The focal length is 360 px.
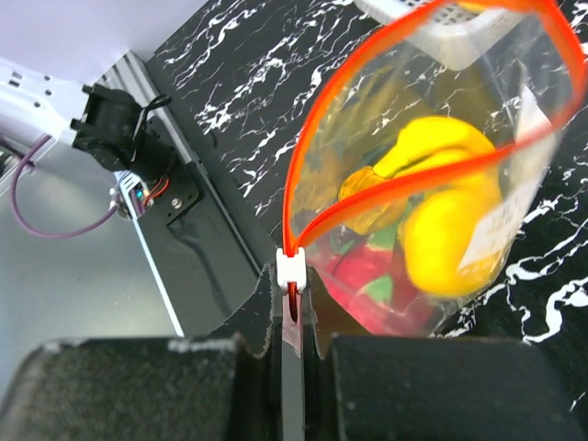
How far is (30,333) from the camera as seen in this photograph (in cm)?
56.0

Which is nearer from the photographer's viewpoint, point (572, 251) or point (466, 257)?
point (466, 257)

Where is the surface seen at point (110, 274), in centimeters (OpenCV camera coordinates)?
(-27.8, 7.4, 53.1)

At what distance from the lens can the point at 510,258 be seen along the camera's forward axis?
1.101ft

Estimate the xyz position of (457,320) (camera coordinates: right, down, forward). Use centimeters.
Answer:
(15.0, 9.0, 33.7)

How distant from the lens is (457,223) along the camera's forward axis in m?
0.23

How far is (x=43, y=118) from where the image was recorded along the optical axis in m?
0.39

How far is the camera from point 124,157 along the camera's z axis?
45.8 centimetres

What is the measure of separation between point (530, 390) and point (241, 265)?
0.43m

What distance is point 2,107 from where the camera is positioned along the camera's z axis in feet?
1.21

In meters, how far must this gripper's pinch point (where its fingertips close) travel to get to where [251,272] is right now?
0.30

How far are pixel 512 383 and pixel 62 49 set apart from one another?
0.82m

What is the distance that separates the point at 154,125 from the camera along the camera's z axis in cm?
58.5

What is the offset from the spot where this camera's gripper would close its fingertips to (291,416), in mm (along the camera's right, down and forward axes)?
(-4, 178, 217)

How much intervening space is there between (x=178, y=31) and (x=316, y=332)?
0.72 metres

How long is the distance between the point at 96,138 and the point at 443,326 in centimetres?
42.8

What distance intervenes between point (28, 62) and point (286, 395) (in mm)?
706

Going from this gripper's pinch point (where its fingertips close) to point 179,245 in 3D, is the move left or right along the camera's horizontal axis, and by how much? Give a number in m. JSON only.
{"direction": "left", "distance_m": 0.160}

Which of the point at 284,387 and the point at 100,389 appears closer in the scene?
the point at 100,389

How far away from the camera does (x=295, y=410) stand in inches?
14.47

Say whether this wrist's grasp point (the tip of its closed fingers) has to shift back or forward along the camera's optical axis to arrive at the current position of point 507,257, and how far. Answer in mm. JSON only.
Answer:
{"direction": "forward", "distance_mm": 187}

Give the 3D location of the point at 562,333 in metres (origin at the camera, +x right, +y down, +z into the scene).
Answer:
(0.225, 0.093, 0.302)

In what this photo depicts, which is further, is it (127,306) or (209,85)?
(209,85)

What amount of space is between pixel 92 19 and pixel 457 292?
0.74 meters

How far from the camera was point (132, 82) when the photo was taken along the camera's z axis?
660 millimetres

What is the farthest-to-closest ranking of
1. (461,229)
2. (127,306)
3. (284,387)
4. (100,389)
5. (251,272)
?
1. (127,306)
2. (251,272)
3. (284,387)
4. (461,229)
5. (100,389)

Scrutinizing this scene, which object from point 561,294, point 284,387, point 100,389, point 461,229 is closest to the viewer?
point 100,389
